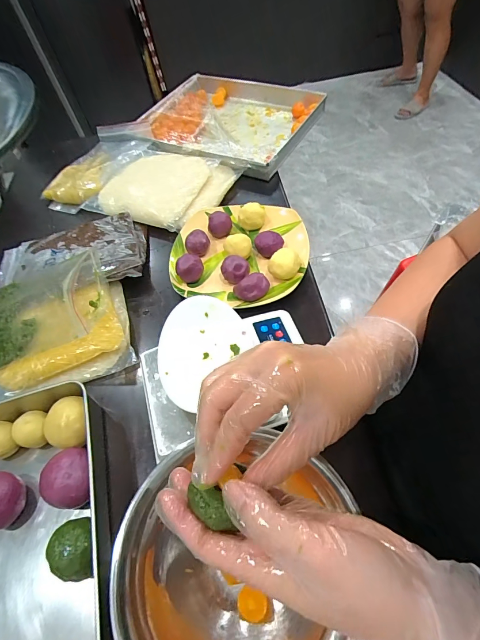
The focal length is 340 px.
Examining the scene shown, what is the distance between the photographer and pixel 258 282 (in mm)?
482

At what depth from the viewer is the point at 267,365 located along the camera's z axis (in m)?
0.20

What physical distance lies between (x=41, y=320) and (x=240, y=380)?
1.377ft

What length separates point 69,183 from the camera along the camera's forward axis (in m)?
0.70

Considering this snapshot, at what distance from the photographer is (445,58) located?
2.02 metres

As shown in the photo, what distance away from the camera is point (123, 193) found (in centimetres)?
64.1

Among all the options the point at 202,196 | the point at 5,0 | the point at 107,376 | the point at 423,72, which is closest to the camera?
the point at 107,376

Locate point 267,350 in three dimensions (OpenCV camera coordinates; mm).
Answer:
(18, 19, 215)

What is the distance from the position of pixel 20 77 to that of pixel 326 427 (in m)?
1.75

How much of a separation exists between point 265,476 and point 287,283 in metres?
0.33

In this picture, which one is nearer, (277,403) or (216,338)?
(277,403)

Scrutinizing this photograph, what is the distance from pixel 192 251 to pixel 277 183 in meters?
0.26

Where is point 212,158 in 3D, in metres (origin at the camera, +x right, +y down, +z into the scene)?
(-0.056, -0.324, 0.673)

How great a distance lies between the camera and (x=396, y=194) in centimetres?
178.2

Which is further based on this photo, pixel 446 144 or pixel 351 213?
pixel 446 144

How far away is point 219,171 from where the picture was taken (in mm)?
661

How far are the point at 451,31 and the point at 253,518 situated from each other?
2.74 metres

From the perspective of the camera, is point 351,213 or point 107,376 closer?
point 107,376

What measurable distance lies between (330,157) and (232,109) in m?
1.38

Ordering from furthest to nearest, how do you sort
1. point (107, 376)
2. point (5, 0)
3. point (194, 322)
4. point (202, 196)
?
point (5, 0) → point (202, 196) → point (107, 376) → point (194, 322)

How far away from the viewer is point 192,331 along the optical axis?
41.6cm

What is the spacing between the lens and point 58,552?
318 mm

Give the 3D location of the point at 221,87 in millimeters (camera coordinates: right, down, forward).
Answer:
(-48, -591, 854)
